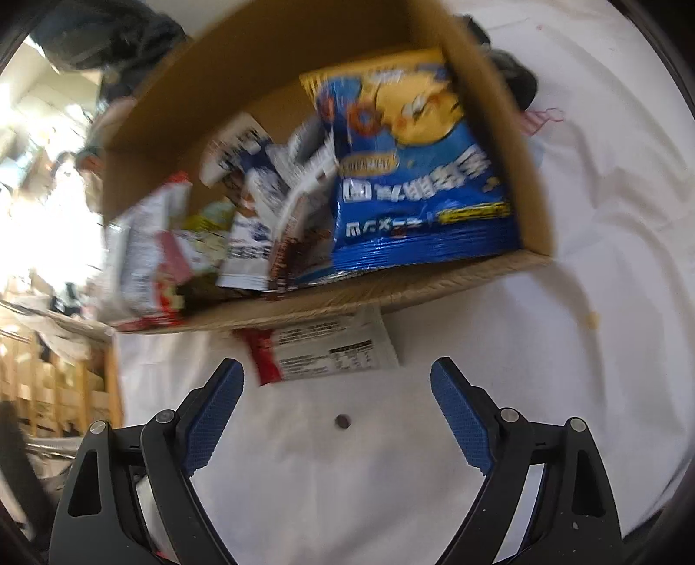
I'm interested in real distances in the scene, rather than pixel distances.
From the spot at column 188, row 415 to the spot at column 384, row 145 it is 118 millimetres.
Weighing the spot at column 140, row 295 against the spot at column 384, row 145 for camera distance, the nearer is the spot at column 384, row 145.
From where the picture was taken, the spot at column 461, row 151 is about 80 millimetres away.
